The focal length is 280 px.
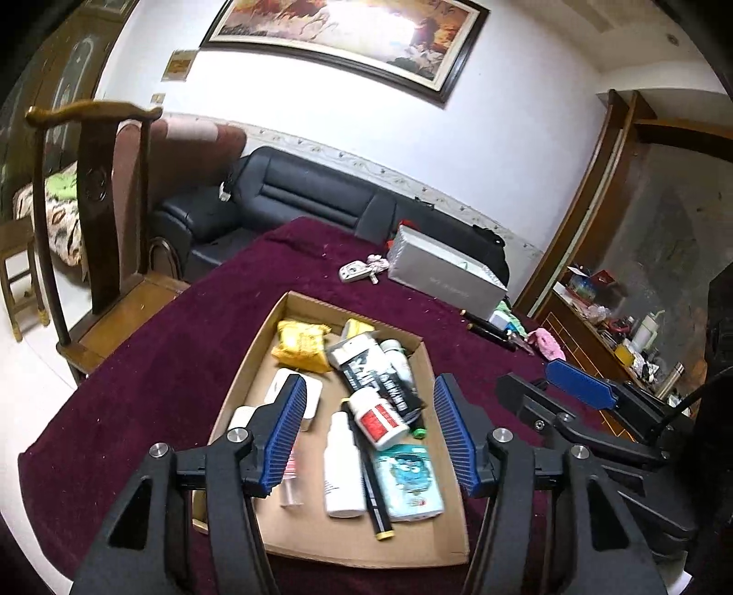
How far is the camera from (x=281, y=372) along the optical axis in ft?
0.83

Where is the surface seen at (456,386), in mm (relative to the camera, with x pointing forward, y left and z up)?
(102, -34, -29)

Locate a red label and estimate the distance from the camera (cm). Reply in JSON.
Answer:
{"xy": [374, 422], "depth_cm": 22.6}

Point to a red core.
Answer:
(291, 467)

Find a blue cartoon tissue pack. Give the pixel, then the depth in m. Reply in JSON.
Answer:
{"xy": [408, 476], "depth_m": 0.210}

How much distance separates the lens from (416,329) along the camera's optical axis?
0.50 meters

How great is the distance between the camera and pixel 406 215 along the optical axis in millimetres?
1577

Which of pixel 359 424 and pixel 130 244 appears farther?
pixel 130 244

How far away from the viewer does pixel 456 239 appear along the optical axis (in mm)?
1650

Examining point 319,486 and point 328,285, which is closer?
point 319,486

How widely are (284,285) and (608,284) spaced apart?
163.9cm

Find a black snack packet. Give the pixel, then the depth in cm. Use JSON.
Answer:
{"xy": [371, 366], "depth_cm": 29.0}

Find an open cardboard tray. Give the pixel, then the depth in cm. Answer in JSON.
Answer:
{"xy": [257, 362], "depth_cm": 26.8}

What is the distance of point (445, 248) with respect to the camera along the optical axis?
77.2 centimetres

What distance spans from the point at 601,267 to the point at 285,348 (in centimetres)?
185.0

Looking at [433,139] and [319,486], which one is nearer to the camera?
[319,486]

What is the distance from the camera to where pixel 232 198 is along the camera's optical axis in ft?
4.49

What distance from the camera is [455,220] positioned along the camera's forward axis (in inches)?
66.49

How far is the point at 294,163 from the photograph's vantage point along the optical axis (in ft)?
4.74

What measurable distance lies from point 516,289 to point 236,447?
2.23 m

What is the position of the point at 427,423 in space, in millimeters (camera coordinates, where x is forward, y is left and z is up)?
(293, -67, -126)

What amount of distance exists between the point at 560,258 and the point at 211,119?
2.61m
